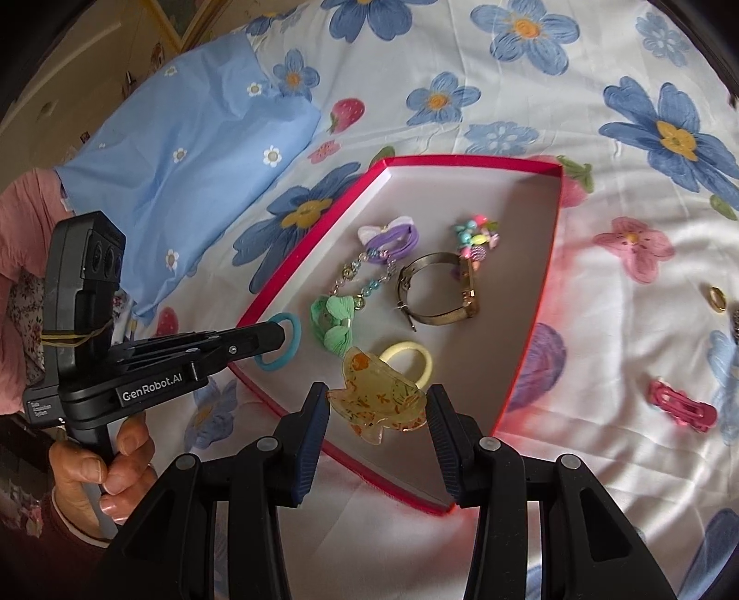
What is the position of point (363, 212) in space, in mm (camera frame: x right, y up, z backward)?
(-12, 115, -301)

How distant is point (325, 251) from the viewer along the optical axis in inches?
11.11

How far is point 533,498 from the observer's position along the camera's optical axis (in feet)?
0.202

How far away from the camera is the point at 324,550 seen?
11.6cm

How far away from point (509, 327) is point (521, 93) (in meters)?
0.433

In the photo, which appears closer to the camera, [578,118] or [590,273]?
[590,273]

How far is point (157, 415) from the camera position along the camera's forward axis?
31.3 cm

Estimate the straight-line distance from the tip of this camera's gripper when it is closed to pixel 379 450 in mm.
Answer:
49

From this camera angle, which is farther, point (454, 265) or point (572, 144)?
point (572, 144)

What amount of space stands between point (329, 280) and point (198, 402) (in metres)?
0.219

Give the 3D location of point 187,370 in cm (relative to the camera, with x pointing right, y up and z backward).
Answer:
(-8.8, -2.6, -11.2)

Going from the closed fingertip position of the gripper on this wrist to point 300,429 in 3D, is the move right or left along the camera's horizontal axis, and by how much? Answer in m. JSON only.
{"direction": "left", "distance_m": 0.025}

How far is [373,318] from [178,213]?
548 mm

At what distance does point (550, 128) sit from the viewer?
0.285 metres

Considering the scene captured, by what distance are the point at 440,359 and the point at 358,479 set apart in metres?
0.087

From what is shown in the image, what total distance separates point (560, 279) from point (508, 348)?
0.232 ft

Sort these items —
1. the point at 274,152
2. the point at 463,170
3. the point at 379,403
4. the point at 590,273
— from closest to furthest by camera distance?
the point at 379,403 < the point at 590,273 < the point at 463,170 < the point at 274,152

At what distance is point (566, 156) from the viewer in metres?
0.249

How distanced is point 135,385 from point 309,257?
0.677 ft

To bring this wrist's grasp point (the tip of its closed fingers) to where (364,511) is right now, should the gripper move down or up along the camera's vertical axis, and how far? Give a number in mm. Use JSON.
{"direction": "down", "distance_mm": 68}

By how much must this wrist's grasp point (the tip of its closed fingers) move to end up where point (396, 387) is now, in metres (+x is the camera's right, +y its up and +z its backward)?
(0.008, 0.007, 0.015)

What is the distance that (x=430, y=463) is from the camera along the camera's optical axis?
13.8cm

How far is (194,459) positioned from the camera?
6.5cm

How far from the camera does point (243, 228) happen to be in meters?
0.475

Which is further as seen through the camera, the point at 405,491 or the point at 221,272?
the point at 221,272

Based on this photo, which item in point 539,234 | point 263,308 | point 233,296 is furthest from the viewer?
point 233,296

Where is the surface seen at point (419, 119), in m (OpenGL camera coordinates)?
(0.081, 0.356, -0.421)
